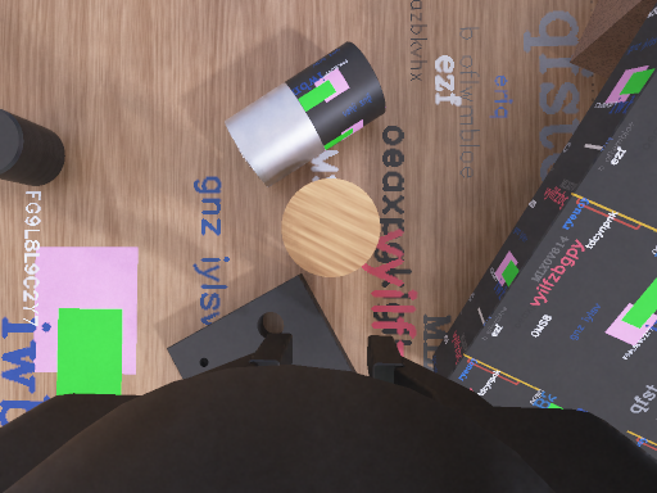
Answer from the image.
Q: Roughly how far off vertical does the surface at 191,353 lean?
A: 90 degrees.
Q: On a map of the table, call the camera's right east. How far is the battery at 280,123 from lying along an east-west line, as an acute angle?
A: 32 degrees.
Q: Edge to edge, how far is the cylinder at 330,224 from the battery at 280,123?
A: 0.012 m.
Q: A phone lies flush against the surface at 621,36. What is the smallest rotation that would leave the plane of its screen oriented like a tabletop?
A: 90 degrees.
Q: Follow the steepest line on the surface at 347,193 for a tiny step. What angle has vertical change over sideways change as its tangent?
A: 0 degrees.
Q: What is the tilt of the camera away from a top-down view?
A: 3 degrees.
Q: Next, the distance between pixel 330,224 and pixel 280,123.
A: 0.044 m.
